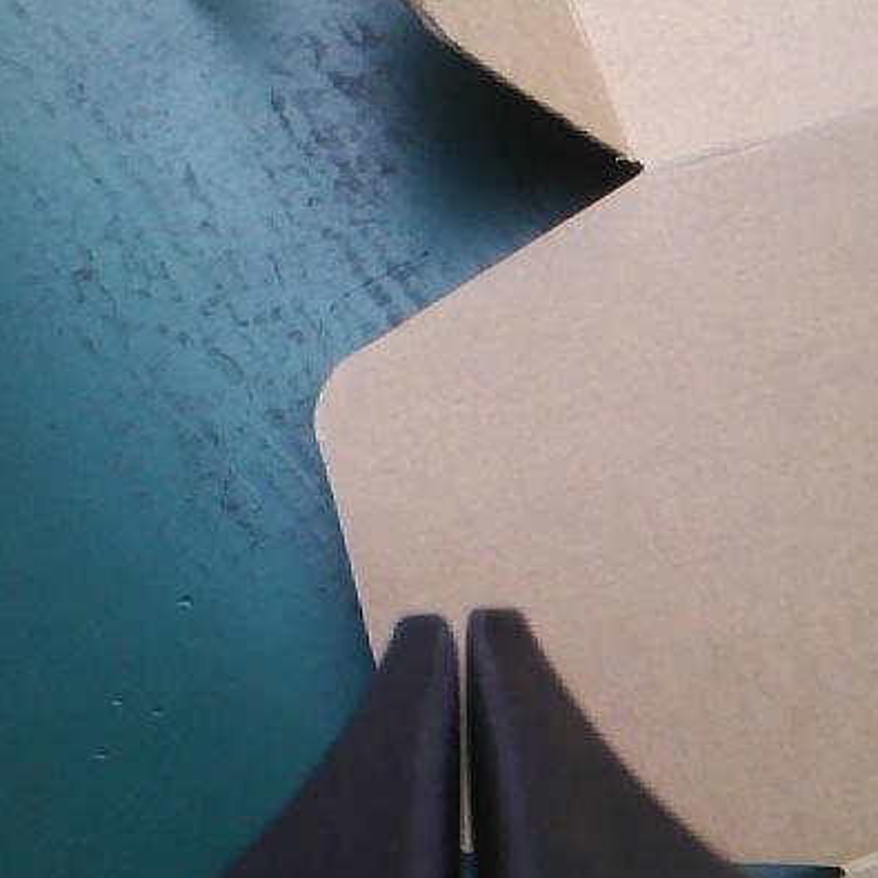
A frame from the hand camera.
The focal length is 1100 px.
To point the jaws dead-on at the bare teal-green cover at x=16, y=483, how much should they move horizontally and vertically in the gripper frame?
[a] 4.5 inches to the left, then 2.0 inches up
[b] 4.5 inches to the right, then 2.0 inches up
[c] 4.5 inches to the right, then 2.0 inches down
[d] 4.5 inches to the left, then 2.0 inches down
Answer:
[d] 4.5 inches to the left, then 2.0 inches down
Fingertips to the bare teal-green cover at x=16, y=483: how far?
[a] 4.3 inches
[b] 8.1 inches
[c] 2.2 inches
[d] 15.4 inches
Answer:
[b] 8.1 inches
